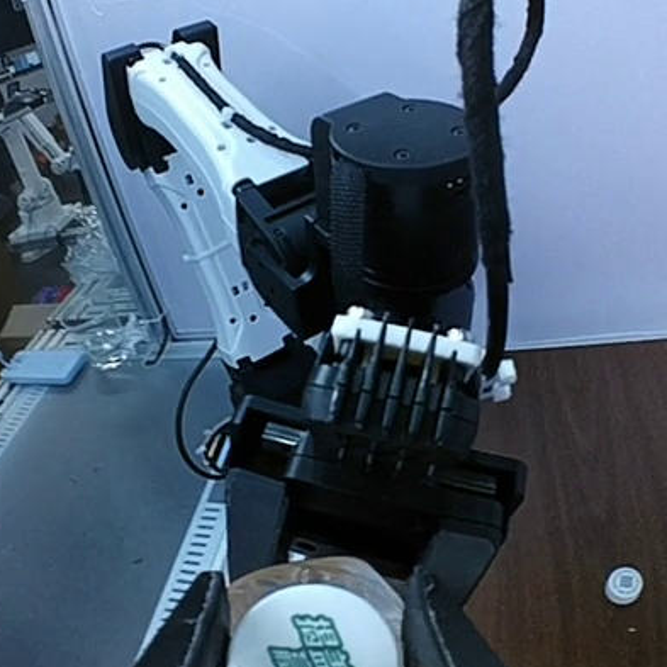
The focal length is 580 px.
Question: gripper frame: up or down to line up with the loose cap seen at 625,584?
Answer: Shift down.

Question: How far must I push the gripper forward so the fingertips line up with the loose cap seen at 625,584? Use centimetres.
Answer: 19.3 centimetres or so.

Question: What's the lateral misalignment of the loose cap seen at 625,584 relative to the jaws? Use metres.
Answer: Approximately 0.257 metres right.

